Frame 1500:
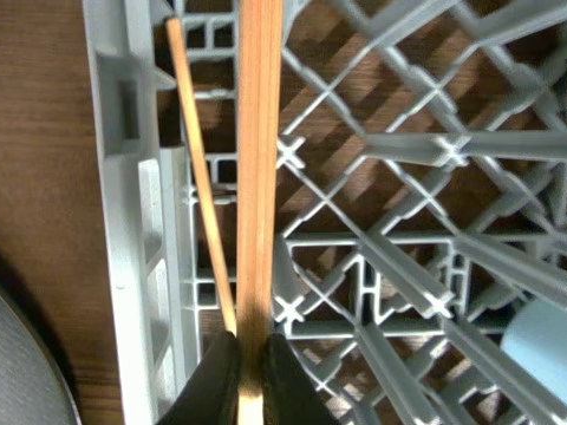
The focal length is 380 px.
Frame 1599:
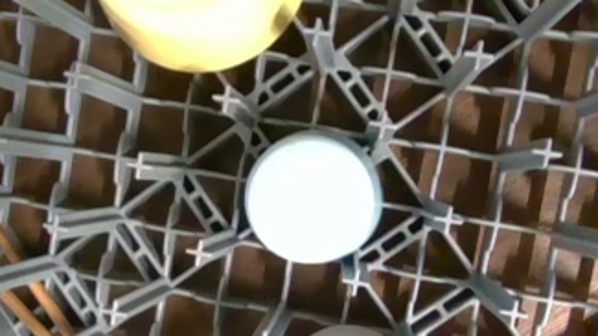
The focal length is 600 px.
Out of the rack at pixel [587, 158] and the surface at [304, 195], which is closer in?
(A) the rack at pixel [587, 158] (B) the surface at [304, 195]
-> B
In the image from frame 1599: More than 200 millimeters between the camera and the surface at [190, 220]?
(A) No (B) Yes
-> B
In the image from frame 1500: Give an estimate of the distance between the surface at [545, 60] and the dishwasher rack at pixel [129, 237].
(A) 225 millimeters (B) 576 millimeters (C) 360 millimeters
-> A
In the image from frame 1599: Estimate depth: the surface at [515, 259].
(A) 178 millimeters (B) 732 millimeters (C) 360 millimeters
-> C
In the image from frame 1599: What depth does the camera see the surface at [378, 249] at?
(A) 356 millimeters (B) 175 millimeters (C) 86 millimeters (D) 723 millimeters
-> A
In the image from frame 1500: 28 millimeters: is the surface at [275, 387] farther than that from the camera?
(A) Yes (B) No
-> A
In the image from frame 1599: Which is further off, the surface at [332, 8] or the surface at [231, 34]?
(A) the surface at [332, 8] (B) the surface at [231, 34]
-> A
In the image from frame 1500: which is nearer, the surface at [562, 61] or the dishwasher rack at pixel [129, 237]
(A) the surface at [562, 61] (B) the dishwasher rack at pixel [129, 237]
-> B
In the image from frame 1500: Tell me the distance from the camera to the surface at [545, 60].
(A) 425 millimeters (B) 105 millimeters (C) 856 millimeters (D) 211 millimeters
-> D
